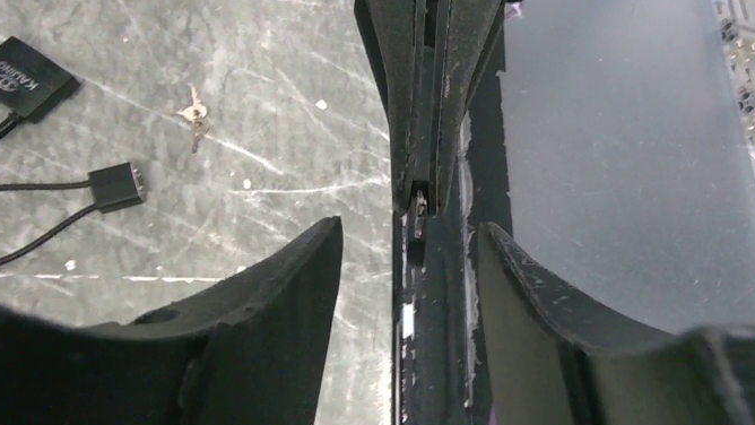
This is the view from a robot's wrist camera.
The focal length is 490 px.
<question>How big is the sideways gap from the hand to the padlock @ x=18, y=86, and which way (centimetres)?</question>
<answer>Estimate: 31.5 centimetres left.</answer>
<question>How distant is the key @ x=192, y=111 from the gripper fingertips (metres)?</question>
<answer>approx 0.363 metres</answer>
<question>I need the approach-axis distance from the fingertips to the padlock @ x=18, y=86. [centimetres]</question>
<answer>20.4 centimetres in the pointing direction.</answer>
